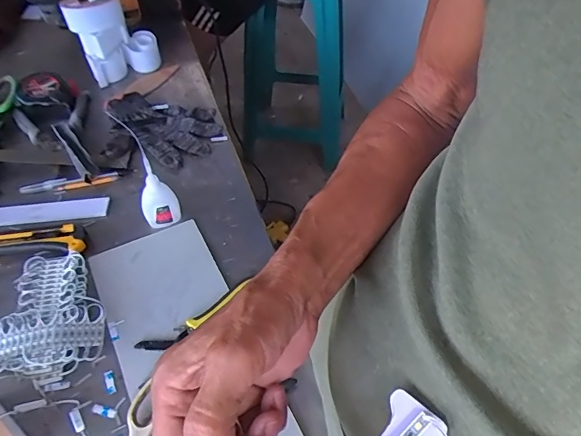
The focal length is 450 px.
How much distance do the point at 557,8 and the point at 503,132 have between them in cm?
5.6

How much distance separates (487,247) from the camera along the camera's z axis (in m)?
0.246

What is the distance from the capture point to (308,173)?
171.5 centimetres

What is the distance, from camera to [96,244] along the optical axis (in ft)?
1.920

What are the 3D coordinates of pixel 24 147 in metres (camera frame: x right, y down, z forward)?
(-0.391, -0.104, 0.682)

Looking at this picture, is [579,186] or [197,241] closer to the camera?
[579,186]

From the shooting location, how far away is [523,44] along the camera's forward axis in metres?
0.202

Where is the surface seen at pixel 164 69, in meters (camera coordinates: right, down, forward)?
(-0.232, -0.274, 0.844)

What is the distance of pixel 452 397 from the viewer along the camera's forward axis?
0.219 metres

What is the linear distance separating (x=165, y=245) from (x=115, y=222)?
0.263ft

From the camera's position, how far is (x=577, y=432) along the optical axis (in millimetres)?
198

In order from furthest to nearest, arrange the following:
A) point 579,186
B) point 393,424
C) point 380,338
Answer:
point 380,338 > point 393,424 > point 579,186

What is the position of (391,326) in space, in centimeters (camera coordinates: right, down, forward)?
(6.0, 6.5, 26.4)

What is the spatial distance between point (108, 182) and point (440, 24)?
511 mm

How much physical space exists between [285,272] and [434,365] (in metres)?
0.096

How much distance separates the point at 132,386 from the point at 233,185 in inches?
12.28

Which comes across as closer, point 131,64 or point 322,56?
point 131,64

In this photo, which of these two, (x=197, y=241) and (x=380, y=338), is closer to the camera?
(x=380, y=338)

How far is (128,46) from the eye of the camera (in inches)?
32.01

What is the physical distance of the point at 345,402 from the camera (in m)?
0.284

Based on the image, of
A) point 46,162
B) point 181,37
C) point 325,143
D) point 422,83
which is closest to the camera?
point 422,83

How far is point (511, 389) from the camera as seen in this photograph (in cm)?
21.7

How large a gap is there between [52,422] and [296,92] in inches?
69.61
